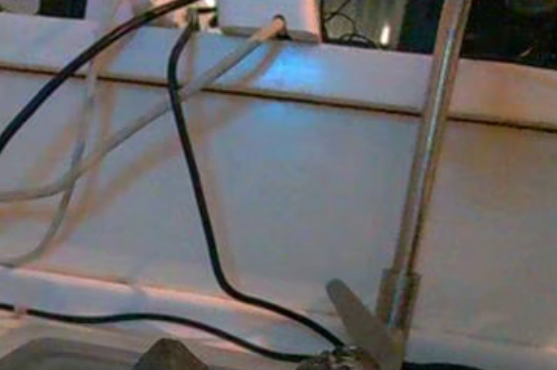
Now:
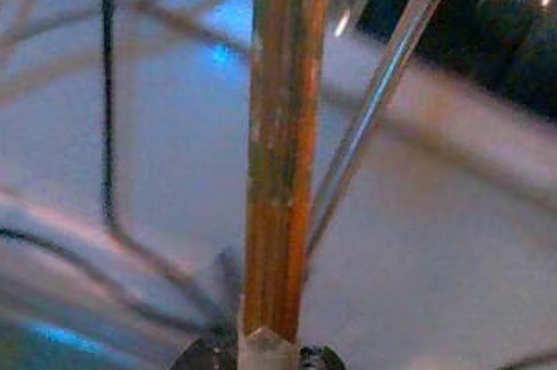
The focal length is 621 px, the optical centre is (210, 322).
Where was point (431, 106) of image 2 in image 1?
[491, 91]
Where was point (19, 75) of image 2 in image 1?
[113, 180]
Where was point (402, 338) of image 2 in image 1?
[529, 317]
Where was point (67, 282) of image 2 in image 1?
[197, 346]
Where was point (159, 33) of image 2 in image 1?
[222, 108]
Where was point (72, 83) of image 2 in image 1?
[159, 173]
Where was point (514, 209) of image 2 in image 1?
out of view
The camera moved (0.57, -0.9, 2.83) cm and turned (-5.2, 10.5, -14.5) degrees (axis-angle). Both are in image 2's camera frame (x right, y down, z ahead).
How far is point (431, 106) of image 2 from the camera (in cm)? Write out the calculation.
Same point in image 1: (491, 91)
Lens distortion: small
Corrected for the turn = (491, 91) rotated by (5.2, -10.5, 14.5) degrees = (423, 106)
Disparity in x = 423 − 431 = -8 px, too small to triangulate
Depth ≈ 39.1 cm
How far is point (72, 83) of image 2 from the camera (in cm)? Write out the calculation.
Same point in image 1: (159, 173)
Lens distortion: small
Corrected for the turn = (159, 173) rotated by (5.2, -10.5, 14.5) degrees = (89, 84)
Disparity in x = 89 − 72 = 17 px
Pixels from centre = 89 − 210 = -121 px
Depth = (focal length × move right − pixels from centre × move ahead) / disparity = (621 × 0.57 − (-121) × 2.83) / 17 = (353.97 − (-342.43)) / 17 = 696.4 / 17 = 41.0 cm
